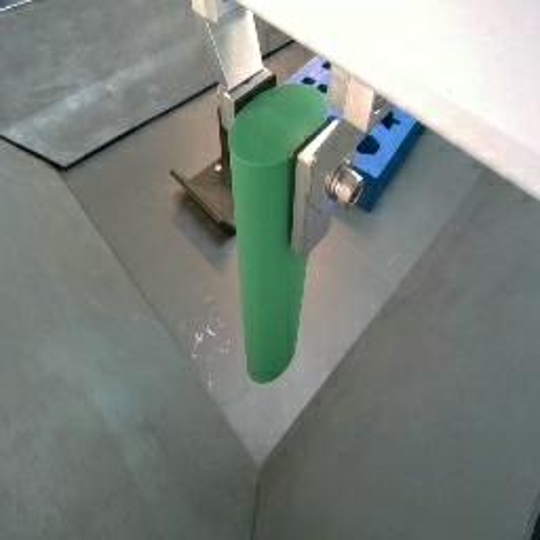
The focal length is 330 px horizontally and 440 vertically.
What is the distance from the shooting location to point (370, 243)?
1.541 feet

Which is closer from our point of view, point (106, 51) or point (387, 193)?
point (387, 193)

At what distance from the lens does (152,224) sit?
49.6 centimetres

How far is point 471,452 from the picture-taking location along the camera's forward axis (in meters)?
0.198

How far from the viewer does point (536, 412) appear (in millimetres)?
193

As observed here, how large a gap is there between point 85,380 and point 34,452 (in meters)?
0.064

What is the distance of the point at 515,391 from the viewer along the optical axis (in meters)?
0.211

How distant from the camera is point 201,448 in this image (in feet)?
0.951

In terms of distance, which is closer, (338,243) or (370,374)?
(370,374)

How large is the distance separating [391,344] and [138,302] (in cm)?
29.0

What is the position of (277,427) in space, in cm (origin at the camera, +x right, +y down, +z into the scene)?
(1.4, 12.4, 34.4)

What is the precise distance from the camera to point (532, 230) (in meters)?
0.331

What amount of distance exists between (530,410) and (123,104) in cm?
66.1

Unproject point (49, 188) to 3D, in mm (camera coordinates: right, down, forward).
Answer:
(-316, -90, 481)

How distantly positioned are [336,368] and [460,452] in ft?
0.546

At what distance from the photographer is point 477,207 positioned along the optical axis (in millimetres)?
453

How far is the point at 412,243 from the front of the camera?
1.536 ft

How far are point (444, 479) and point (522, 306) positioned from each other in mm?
140

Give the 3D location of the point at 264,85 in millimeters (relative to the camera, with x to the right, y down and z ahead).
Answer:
(0, -56, 133)

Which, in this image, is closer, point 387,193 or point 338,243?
point 338,243

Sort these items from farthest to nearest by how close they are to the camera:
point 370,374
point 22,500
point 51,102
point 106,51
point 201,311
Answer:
point 106,51 → point 51,102 → point 201,311 → point 370,374 → point 22,500

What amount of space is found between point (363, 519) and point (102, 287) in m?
0.320

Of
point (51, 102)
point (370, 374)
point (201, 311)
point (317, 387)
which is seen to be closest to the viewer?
point (370, 374)
